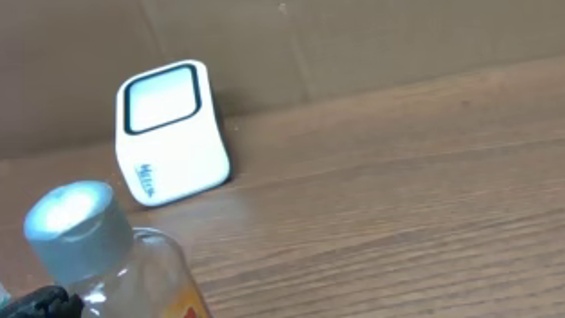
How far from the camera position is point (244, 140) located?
627 millimetres

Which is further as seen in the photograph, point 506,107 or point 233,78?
point 233,78

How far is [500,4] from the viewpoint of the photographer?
21.76 inches

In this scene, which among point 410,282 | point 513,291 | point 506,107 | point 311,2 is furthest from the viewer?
point 311,2

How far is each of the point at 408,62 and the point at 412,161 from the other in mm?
167

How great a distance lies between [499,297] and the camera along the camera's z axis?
330 millimetres

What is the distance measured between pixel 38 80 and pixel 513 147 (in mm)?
551

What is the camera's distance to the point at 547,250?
0.344 m

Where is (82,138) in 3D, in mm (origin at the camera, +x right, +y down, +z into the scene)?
(-238, -28, 765)

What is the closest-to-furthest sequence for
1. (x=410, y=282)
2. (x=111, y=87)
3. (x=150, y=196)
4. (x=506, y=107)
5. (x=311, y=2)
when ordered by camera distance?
(x=410, y=282) → (x=506, y=107) → (x=150, y=196) → (x=311, y=2) → (x=111, y=87)

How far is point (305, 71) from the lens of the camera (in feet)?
2.117

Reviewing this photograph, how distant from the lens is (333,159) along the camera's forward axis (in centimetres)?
53.2

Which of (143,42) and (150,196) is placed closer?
(150,196)

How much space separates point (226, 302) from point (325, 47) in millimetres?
313

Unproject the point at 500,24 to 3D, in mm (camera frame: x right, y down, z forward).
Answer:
(223, -137, 564)

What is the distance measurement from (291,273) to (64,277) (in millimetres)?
207

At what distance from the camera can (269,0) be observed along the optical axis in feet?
2.010

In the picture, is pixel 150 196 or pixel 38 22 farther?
pixel 38 22

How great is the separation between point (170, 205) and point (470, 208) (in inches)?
10.85

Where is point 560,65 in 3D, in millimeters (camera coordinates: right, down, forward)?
(276, -91, 541)

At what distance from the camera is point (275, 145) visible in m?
0.595

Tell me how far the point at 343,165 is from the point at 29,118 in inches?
17.29

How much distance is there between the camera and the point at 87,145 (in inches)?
29.68
